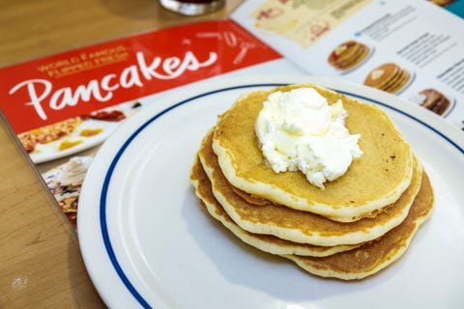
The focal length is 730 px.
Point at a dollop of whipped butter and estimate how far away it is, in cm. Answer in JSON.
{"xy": [305, 135], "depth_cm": 42.1}
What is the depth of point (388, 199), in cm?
41.1
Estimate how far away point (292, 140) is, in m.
0.422
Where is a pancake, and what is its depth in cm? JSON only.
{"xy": [301, 218], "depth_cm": 40.5}
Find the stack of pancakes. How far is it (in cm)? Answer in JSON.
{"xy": [306, 209], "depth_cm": 40.2}
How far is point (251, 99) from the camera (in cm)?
47.3
